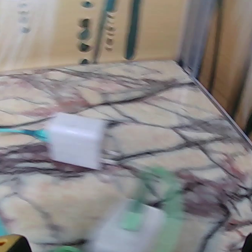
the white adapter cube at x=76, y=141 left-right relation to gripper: left
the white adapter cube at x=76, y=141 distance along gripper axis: 13.8 cm
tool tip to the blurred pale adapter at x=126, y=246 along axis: 2.0 cm
